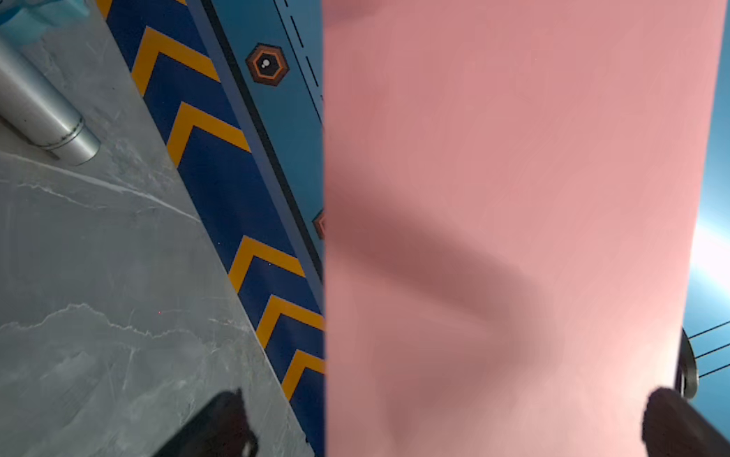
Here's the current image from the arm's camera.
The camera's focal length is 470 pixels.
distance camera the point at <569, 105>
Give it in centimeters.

9.9 centimeters

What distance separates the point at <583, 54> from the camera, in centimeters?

9.5 centimeters

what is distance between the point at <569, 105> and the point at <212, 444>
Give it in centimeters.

9.3 centimeters

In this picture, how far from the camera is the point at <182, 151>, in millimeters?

589 millimeters

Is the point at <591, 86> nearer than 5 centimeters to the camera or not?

no

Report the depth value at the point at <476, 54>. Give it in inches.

3.7 inches

